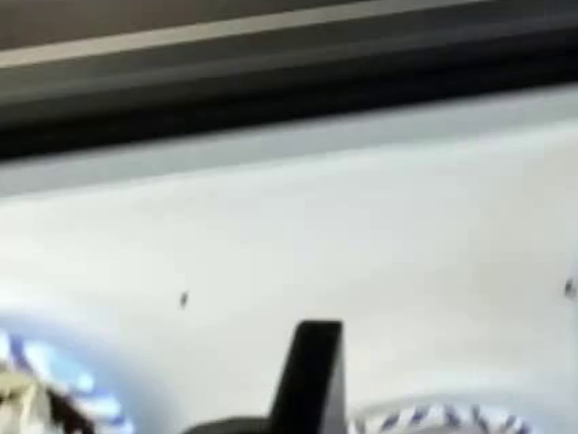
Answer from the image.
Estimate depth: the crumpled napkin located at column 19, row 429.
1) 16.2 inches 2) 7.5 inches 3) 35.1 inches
1) 16.2 inches
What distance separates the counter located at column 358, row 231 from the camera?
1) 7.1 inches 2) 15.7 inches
2) 15.7 inches
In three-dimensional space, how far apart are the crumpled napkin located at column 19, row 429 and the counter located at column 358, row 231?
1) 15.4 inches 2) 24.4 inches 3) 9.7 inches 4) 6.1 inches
4) 6.1 inches
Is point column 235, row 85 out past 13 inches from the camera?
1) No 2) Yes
2) Yes
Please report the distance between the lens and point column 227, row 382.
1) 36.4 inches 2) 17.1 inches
2) 17.1 inches
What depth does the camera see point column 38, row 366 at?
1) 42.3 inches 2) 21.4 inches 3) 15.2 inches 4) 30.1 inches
3) 15.2 inches
